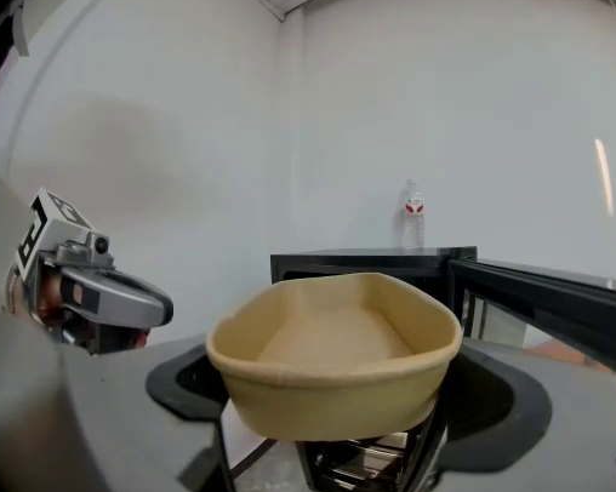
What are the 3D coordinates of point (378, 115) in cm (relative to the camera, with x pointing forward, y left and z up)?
(57.7, -25.3, 50.2)

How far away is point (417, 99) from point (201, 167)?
0.807m

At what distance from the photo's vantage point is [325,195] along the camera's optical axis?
2.344ft

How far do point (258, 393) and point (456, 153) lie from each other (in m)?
0.729

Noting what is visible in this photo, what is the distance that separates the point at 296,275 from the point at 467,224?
544mm

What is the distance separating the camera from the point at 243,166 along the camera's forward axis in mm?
723

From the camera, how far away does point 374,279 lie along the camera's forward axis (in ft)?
0.572

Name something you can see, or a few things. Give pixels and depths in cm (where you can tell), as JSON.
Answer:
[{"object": "fridge", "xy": [368, 264], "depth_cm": 29.2}, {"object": "container", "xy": [336, 353]}]

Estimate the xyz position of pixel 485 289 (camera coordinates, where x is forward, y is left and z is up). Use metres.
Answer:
(0.126, -0.172, -0.043)

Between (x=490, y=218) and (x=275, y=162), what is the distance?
2.927 ft

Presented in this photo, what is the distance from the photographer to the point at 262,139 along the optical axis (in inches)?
31.49

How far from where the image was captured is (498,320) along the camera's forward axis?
4.74 inches

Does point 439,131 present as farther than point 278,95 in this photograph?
No

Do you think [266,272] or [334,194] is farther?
[266,272]

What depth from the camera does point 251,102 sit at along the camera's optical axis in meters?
0.729

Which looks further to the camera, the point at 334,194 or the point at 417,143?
the point at 334,194

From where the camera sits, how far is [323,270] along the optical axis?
0.338m

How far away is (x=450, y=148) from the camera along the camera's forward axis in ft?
1.488
